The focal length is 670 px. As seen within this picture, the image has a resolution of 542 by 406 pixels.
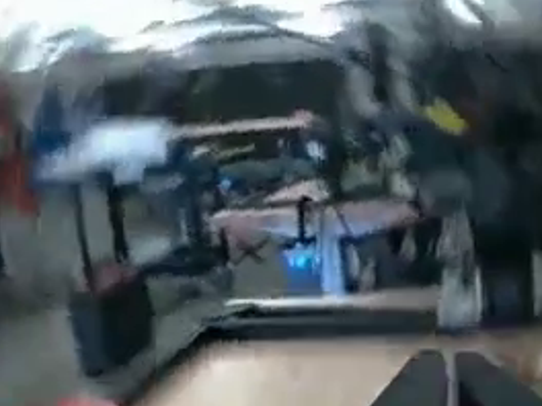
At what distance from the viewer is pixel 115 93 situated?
14.065ft

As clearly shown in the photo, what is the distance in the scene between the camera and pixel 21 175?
4400mm

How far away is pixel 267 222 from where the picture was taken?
2379mm

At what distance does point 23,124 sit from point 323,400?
404.0 centimetres

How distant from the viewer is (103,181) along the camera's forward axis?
4.377 m

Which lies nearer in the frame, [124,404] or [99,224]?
[124,404]

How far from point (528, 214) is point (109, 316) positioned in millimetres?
2623

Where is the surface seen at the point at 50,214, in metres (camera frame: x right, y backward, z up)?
(-1.349, -4.469, -0.084)

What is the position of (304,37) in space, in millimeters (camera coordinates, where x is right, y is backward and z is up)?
(221, -4118, 985)

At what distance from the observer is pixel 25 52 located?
4285mm

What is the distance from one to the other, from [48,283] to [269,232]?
256.3cm

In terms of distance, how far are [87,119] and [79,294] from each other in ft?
5.172

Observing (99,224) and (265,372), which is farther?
(99,224)

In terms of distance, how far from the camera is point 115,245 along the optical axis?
4.405 m

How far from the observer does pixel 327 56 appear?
4121 millimetres

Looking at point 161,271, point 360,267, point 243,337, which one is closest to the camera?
point 243,337

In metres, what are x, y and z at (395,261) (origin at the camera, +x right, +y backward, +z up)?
(0.623, -3.267, -0.291)

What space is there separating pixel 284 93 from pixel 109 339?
189.0cm

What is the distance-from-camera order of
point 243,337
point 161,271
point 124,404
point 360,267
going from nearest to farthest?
point 124,404, point 243,337, point 360,267, point 161,271

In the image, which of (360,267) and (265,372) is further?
(360,267)

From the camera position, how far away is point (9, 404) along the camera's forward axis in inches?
114.16

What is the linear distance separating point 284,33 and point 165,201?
1.253 metres

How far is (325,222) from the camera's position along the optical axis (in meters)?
2.326
